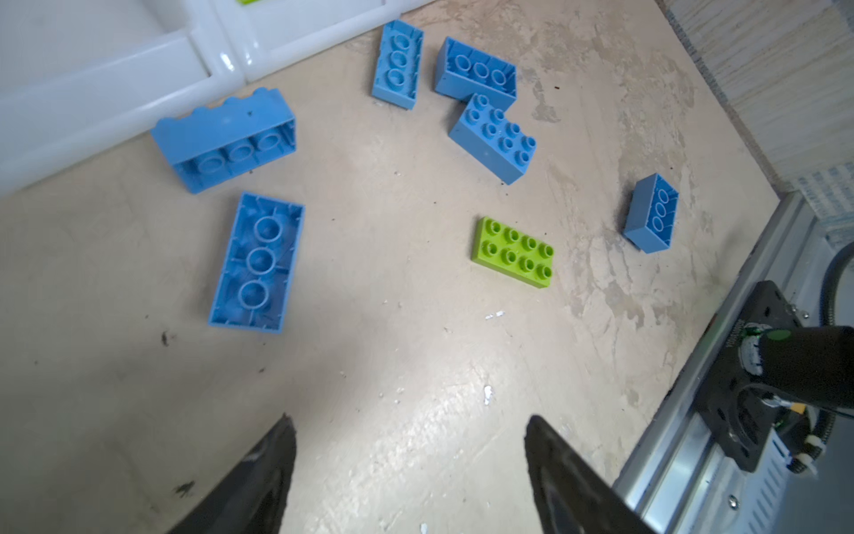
### In the camera view, is neither 'the gripper is right of the blue brick @ <490, 138>' nor 'the blue brick @ <490, 138> is left of the gripper' false?
(1) yes
(2) no
2

### Shifting my gaze from the blue lego @ <215, 143> to the blue brick @ <490, 138> in this shot, do my eyes move left or right?
(1) left
(2) right
2

### Suppose the photo fades out column by column, beginning on the right. Is the blue lego @ <215, 143> gone before the middle of the picture?
(1) no
(2) yes
1

